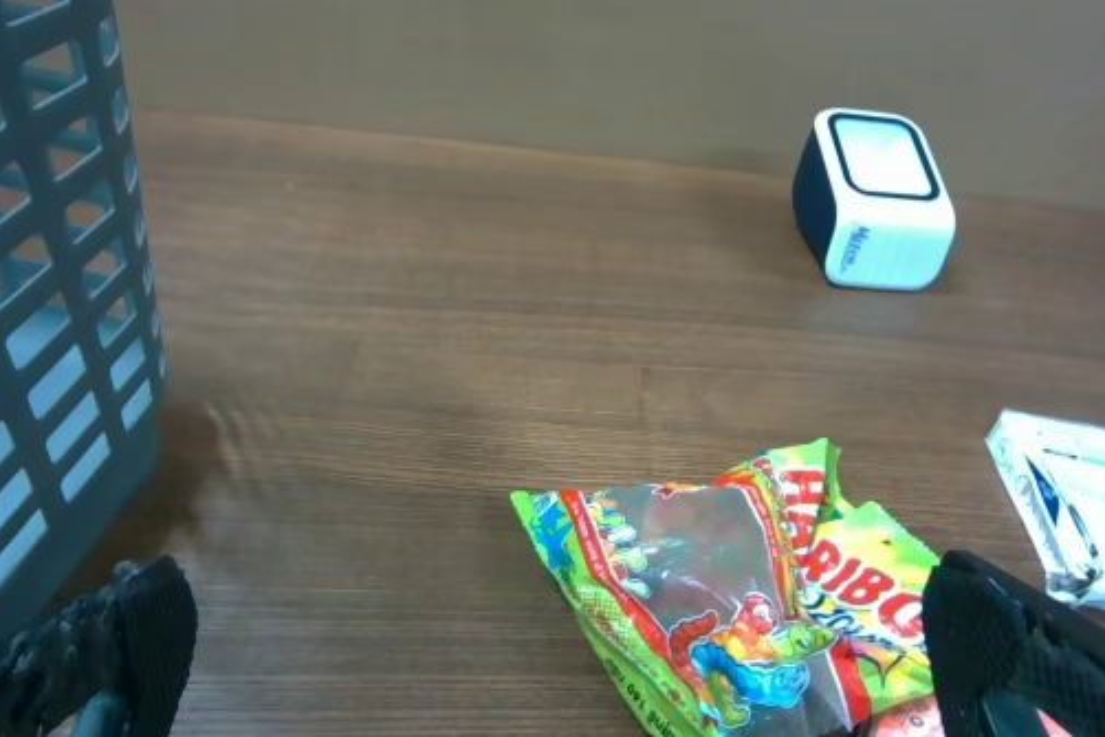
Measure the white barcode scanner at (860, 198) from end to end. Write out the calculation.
True span ≈ 11.1 cm
Opposite edges: (793, 194), (951, 204)
Apparent span = √((951 - 793)² + (204 - 194)²) = 158 px
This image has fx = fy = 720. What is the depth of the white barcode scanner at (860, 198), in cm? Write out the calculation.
Distance = focal length × true span / apparent span = 720 × 11.1 / 158 = 50.6 cm
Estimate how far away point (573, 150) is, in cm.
62.9
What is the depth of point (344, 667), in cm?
26.7
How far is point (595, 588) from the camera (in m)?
0.271
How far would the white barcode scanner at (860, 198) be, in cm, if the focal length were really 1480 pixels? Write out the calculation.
Distance = focal length × true span / apparent span = 1480 × 11.1 / 158 = 104.0 cm
